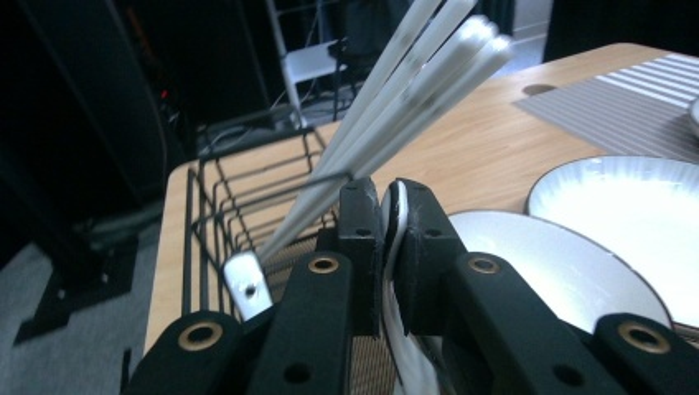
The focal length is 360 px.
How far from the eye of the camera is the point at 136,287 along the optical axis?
116.1 cm

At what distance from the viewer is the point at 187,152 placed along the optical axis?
1.667 meters

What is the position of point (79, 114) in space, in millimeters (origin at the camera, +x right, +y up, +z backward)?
(-915, 286, -1205)

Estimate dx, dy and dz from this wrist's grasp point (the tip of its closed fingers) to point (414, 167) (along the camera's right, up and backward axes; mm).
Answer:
(67, 39, -314)

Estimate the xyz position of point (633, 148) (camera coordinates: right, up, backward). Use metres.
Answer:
(0.311, 0.054, -0.389)

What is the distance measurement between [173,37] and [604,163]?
185.8cm

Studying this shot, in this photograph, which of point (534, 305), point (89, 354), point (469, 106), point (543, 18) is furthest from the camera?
point (543, 18)

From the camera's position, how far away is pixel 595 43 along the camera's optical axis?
136.5 centimetres

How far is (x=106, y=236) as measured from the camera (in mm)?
1352

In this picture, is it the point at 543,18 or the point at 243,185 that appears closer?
the point at 243,185

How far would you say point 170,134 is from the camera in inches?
55.52

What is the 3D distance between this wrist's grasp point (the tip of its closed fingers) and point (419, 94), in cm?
4.5

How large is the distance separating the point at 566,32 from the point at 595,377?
1.699 meters

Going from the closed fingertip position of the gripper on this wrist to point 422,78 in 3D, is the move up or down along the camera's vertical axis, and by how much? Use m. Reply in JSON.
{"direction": "up", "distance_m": 0.043}

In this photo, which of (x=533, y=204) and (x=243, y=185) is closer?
(x=533, y=204)

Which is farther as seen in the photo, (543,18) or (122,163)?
(543,18)

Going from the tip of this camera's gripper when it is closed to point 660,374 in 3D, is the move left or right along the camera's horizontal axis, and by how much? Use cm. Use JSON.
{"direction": "right", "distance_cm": 3.3}

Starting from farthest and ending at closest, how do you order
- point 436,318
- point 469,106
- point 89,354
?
point 89,354 → point 469,106 → point 436,318

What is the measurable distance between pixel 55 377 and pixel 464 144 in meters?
1.178

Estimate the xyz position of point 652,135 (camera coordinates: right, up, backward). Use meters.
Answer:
(0.344, 0.071, -0.404)

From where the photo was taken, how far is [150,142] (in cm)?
136.3

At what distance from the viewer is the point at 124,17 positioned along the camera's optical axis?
1.576 meters

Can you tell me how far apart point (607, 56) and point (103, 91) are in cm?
139.4

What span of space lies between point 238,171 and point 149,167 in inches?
44.71

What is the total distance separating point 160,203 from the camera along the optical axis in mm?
1505

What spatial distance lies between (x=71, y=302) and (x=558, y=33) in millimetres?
1993

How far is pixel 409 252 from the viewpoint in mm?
84
